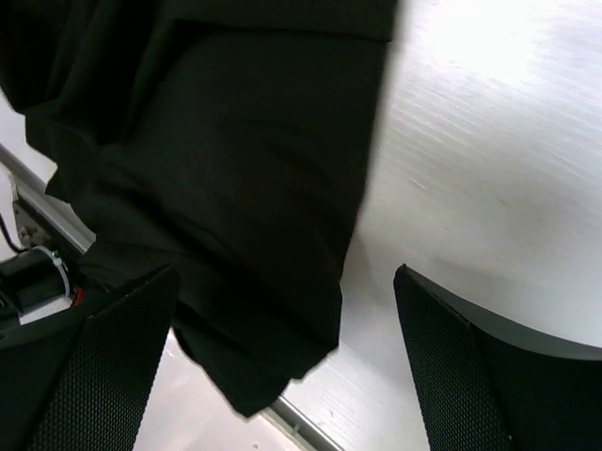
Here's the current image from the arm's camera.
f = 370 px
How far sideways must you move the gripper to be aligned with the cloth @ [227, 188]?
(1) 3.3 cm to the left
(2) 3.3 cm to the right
(1) 3.3 cm to the left
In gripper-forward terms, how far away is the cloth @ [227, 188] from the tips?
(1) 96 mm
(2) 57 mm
(2) 57 mm
